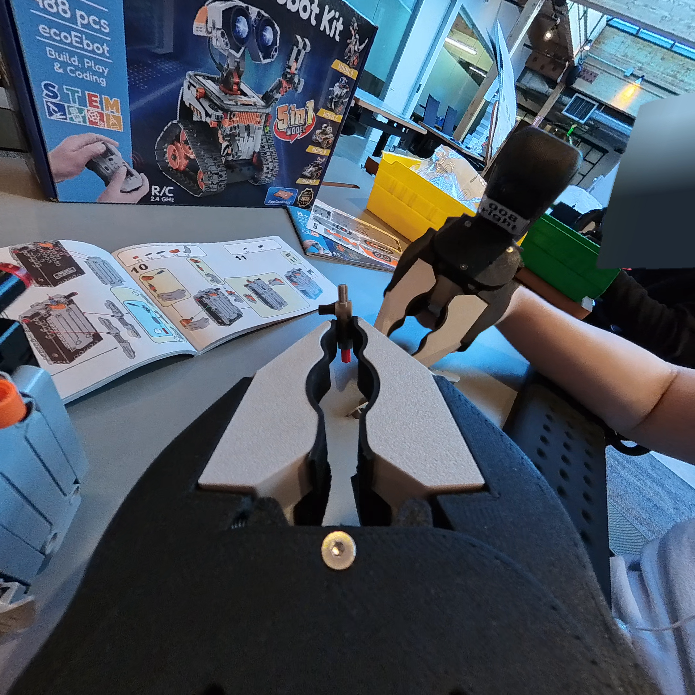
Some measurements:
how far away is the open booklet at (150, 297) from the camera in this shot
0.228 m.

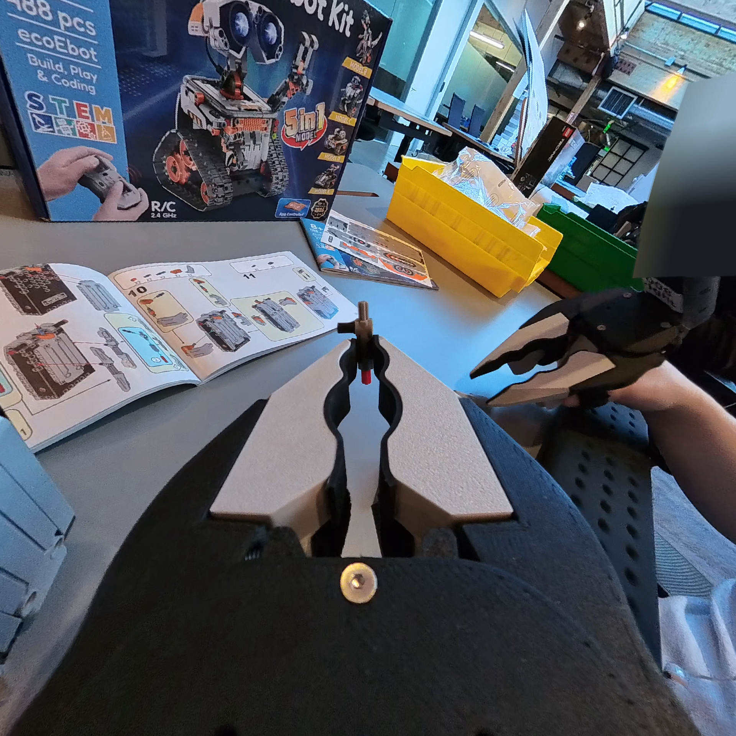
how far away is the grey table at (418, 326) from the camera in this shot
0.366 m.

